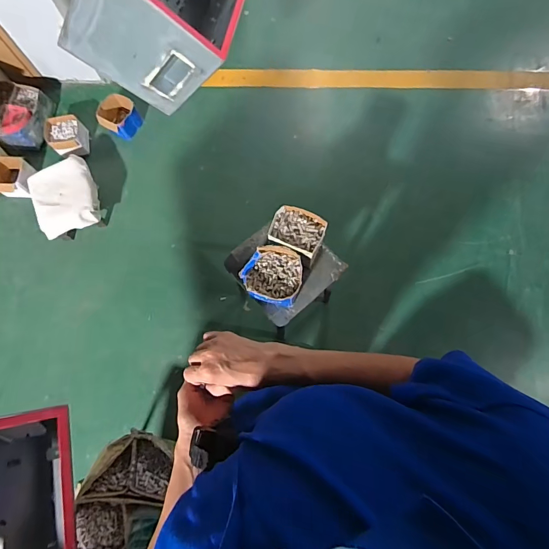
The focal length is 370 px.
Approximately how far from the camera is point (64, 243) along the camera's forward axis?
4.958 ft

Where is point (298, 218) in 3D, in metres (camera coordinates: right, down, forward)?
(0.065, -0.154, 1.017)

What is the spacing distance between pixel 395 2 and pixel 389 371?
2.089 m

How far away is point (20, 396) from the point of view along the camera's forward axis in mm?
1360

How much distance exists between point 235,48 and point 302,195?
2.873ft

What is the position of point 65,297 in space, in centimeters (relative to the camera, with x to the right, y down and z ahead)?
(-83.7, 9.2, 147.7)

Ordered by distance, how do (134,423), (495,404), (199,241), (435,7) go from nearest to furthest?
(495,404), (134,423), (199,241), (435,7)

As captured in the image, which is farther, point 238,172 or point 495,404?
point 238,172

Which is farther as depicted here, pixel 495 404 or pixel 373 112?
pixel 373 112

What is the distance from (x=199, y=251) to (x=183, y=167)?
40.6 centimetres

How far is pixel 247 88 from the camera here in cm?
171.9

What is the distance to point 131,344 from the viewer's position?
144.5cm

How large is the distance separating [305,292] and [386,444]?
816mm

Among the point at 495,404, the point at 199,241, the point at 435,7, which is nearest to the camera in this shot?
the point at 495,404

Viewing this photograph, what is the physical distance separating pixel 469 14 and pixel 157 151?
1.623 metres

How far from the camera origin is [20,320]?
1.432m

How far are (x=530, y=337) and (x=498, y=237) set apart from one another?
1.324 ft

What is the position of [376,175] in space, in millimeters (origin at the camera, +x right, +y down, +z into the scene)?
(432, -417, 1563)

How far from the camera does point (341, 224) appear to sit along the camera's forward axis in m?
1.582

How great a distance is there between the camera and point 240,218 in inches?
64.77

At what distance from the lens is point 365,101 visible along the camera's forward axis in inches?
64.79

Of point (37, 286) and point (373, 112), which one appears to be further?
point (373, 112)

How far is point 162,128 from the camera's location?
66.11 inches
